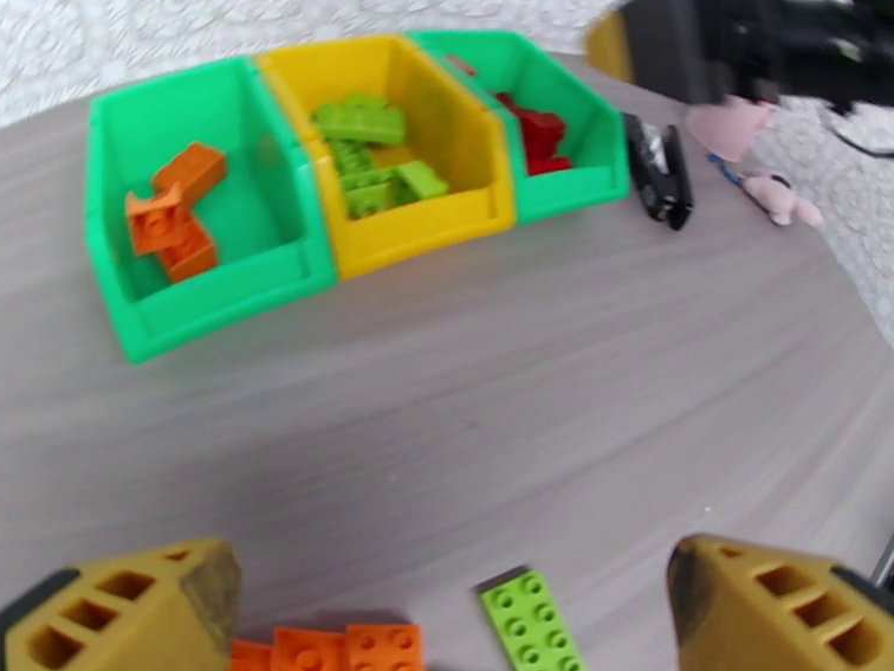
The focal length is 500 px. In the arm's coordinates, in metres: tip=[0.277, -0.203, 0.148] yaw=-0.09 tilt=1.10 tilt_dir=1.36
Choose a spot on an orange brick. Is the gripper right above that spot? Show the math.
Orange brick: at (383, 653)
Going straight down, the gripper lands at: (376, 606)
Offset right in the picture ≈ 0.001 m
Offset up in the picture ≈ -0.023 m
Picture right, in the arm's axes = (cos(yaw), sin(yaw)) = (cos(-0.09), sin(-0.09)) = (0.996, -0.090)
Picture up, in the arm's axes = (-sin(yaw), cos(yaw)) = (0.090, 0.996)
Move = offset right × picture right + offset up × picture up = 0.001 × (0.996, -0.090) + (-0.023) × (0.090, 0.996) = (-0.001, -0.023) m
Target = tip + move = (0.277, -0.203) + (-0.001, -0.023) = (0.276, -0.226) m
Distance to move = √((-0.001)² + (-0.023)²) = 0.023 m
Lined up (within 0.02 m)? 0.023 ≥ 0.02, so no
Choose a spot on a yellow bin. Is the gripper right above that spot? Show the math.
Yellow bin: at (455, 134)
Going straight down, the gripper lands at: (376, 606)
Offset right in the picture ≈ 0.025 m
Offset up in the picture ≈ 0.275 m
Picture right, in the arm's axes = (cos(yaw), sin(yaw)) = (cos(-0.09), sin(-0.09)) = (0.996, -0.090)
Picture up, in the arm's axes = (-sin(yaw), cos(yaw)) = (0.090, 0.996)
Move = offset right × picture right + offset up × picture up = 0.025 × (0.996, -0.090) + 0.275 × (0.090, 0.996) = (0.050, 0.272) m
Target = tip + move = (0.277, -0.203) + (0.050, 0.272) = (0.327, 0.069) m
Distance to move = √(0.050² + 0.272²) = 0.277 m
Lined up (within 0.02 m)? 0.277 ≥ 0.02, so no
